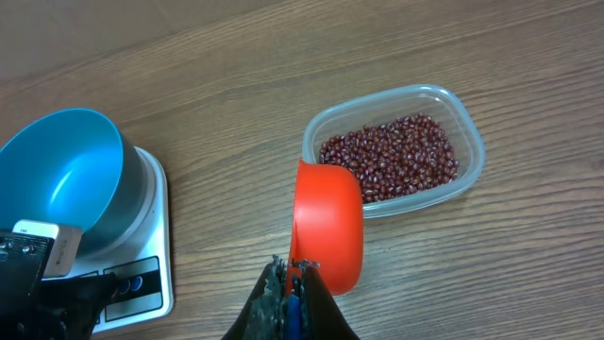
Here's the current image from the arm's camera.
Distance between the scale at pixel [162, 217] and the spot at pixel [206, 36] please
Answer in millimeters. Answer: about 304 mm
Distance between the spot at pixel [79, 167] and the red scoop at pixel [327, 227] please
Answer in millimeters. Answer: about 382 mm
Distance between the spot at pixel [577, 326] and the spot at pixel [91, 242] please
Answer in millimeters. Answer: about 446 mm
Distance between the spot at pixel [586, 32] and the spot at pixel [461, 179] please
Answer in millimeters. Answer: about 304 mm
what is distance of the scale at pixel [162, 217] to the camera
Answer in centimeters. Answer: about 35.4 cm
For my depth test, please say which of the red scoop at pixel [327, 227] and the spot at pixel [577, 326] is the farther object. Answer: the spot at pixel [577, 326]
